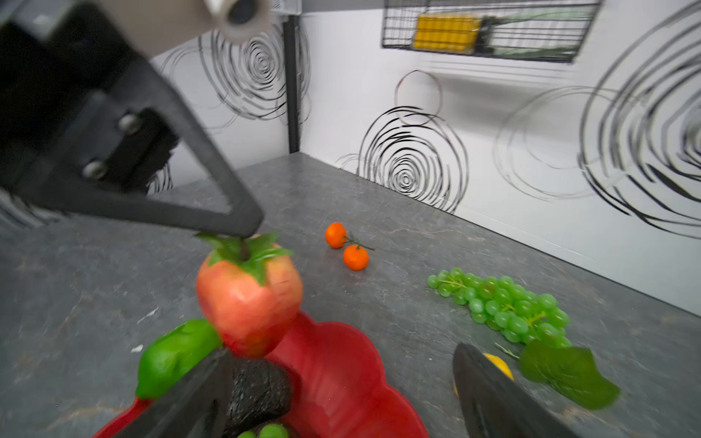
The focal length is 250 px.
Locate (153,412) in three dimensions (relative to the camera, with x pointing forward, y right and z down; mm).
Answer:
(63, -48, 47)

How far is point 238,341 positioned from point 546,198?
0.597 m

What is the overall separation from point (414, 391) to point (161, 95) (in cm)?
31.8

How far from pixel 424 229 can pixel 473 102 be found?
0.902ft

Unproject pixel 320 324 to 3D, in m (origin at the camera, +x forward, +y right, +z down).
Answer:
(0.267, -0.024, 0.109)

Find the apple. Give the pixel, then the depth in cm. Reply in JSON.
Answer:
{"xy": [248, 299], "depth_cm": 11.3}

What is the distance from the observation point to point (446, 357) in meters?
0.300

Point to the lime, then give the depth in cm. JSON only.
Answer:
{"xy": [174, 352], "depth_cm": 19.6}

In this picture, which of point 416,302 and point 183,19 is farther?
point 416,302

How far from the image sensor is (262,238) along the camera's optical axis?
140mm

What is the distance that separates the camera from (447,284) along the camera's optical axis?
1.225 ft

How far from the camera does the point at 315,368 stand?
0.852 ft

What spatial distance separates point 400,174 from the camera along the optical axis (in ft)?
2.253

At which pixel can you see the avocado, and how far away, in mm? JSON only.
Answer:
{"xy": [261, 391], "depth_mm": 209}

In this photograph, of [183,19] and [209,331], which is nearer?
[183,19]

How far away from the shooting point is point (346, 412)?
234mm

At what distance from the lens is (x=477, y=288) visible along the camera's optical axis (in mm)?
345

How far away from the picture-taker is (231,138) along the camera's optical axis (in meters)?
0.723

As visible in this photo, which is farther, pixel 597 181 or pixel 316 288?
pixel 597 181

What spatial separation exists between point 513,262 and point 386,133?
41.9cm
